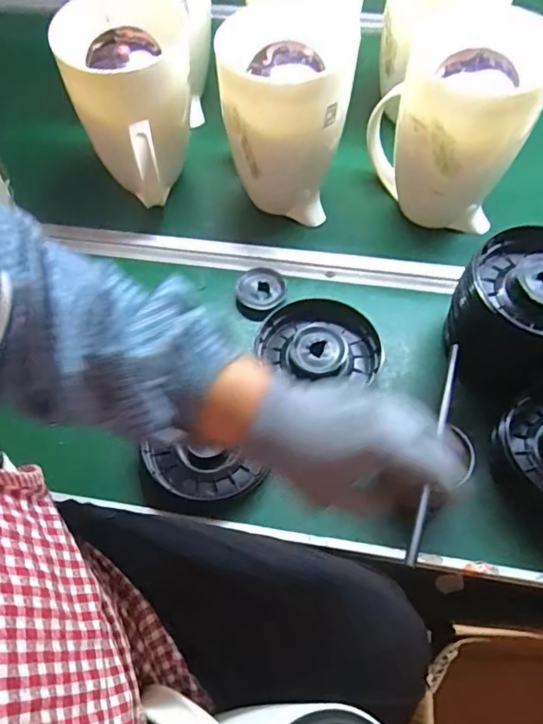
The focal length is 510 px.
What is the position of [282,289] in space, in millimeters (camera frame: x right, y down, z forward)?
(10, -80, 638)

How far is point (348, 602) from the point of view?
1.266ft

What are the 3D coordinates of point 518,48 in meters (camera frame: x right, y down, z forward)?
(0.243, -0.302, 0.587)

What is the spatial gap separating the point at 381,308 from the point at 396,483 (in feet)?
0.797

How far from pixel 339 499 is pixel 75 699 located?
0.621 ft

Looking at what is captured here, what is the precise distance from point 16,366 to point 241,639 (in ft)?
0.871

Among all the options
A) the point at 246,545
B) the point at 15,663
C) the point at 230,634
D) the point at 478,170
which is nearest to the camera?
the point at 15,663

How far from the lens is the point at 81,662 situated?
227mm

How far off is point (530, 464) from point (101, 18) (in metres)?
0.646

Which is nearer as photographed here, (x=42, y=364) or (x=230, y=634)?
(x=42, y=364)

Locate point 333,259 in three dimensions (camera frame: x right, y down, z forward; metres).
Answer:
(0.072, -0.117, 0.659)

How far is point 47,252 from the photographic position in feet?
1.006

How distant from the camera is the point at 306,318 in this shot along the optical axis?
61.2cm

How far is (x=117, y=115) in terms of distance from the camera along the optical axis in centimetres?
60.1

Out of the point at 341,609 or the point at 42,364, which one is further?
the point at 341,609

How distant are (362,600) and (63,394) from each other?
10.95 inches

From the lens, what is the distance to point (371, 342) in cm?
59.5

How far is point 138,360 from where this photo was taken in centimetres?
29.7

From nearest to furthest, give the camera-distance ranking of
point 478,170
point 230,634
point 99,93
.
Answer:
point 230,634 < point 99,93 < point 478,170

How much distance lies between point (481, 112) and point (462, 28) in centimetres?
10.0

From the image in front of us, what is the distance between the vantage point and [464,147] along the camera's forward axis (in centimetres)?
60.0

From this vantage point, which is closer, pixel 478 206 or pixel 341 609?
pixel 341 609

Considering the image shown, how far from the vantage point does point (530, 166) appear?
768mm
